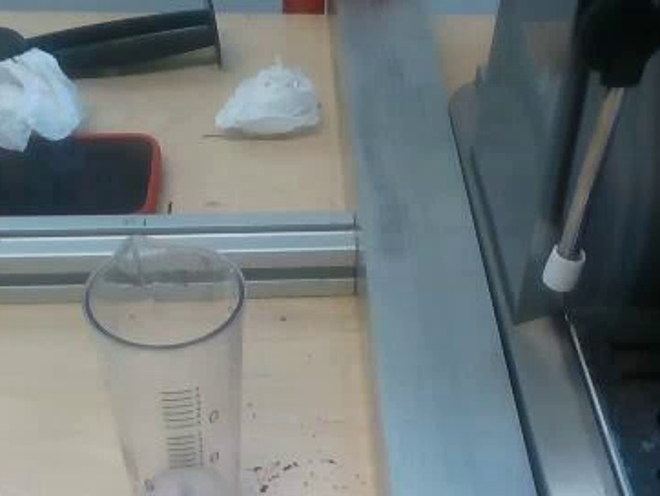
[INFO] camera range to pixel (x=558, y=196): 15.9 inches
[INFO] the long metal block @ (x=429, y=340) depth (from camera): 17.1 inches
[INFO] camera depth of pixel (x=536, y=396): 16.0 inches
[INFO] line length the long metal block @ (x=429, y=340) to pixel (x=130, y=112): 10.7 inches
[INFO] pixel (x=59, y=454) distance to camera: 17.4 inches
